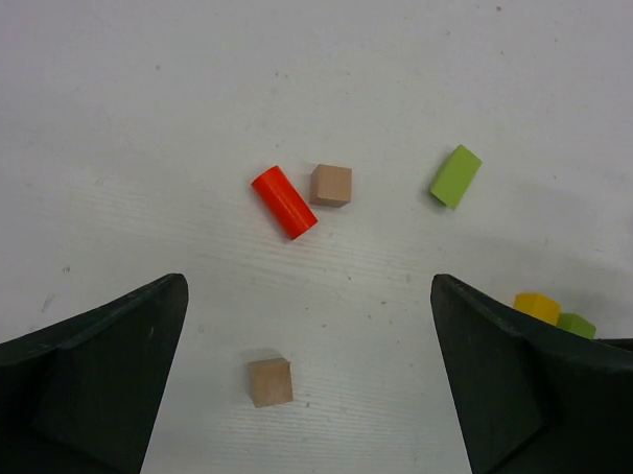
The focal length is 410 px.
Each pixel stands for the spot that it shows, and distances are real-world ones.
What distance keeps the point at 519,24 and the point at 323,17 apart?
0.677 feet

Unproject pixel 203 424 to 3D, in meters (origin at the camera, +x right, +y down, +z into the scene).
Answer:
(-0.074, 0.122, 0.266)

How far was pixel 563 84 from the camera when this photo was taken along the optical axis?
1.305ft

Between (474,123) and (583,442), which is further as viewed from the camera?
(474,123)

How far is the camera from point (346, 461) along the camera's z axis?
11.26 inches

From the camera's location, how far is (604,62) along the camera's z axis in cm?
41.9

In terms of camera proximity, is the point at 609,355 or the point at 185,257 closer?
the point at 609,355

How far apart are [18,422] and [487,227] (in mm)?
343

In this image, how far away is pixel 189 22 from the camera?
0.304 metres

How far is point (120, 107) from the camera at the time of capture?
0.282 m

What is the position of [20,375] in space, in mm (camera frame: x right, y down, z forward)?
(-51, 24, 71)

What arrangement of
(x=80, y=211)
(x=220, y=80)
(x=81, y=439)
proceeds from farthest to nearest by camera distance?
1. (x=220, y=80)
2. (x=80, y=211)
3. (x=81, y=439)

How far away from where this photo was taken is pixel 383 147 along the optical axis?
0.332 meters

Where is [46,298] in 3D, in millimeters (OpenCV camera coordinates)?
(-167, 38, 253)

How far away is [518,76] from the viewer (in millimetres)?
383

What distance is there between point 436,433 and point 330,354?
0.105m

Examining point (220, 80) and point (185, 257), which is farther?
point (220, 80)

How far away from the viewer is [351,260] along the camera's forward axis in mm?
310

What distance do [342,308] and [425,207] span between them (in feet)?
0.361

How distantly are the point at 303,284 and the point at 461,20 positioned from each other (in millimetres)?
289

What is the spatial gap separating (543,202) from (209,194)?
29.6 centimetres

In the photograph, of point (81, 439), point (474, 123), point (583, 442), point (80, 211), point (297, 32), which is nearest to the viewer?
point (583, 442)

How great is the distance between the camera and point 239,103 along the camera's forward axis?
305 millimetres
